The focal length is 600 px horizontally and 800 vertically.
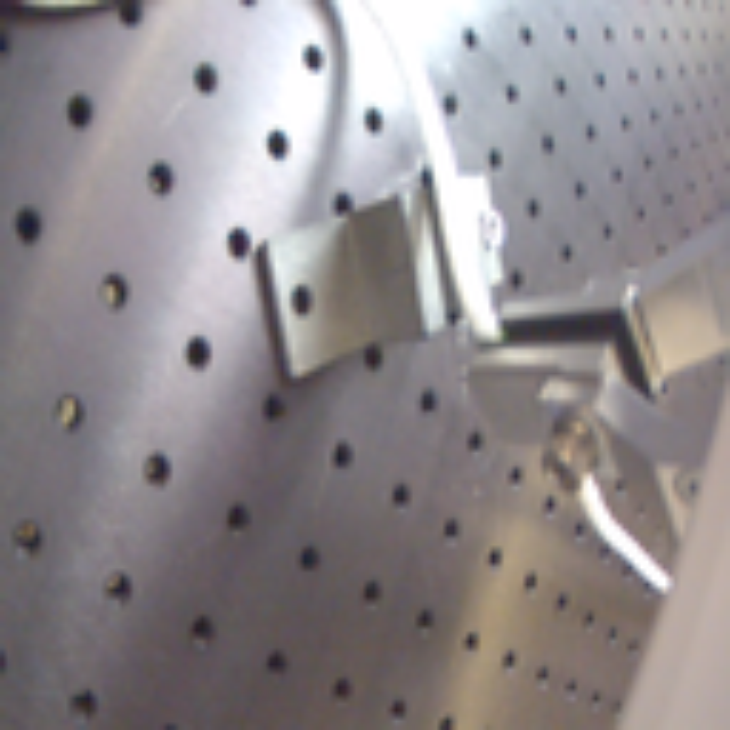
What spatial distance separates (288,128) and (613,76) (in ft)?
0.607

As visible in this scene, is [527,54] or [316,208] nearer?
[316,208]

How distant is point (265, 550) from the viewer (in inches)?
6.49

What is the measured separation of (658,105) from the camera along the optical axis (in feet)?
0.973

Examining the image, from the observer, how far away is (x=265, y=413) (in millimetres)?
177

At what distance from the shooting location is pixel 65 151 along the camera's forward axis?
0.130 meters

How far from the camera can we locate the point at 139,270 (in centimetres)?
14.3

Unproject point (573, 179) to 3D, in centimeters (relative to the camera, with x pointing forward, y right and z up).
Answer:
(24.7, 8.8, 6.2)

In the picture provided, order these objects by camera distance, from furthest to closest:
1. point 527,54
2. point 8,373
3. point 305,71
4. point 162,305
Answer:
1. point 527,54
2. point 305,71
3. point 162,305
4. point 8,373

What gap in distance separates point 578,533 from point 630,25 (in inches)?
7.87

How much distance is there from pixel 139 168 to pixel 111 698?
0.340 feet

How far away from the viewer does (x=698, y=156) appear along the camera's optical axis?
0.328m

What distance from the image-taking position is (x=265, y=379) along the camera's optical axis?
16.4cm

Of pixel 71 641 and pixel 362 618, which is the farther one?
pixel 362 618

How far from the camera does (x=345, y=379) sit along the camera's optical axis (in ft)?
0.591

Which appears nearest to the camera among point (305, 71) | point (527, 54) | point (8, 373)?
point (8, 373)

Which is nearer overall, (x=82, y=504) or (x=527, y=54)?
(x=82, y=504)

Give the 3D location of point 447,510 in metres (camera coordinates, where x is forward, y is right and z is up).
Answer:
(0.206, 0.027, -0.037)

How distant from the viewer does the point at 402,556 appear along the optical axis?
194 millimetres

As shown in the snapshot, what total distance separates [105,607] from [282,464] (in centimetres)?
5.8

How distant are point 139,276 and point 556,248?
167mm

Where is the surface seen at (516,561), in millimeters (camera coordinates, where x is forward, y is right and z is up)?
(228, 57, -57)

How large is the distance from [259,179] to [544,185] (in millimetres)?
127
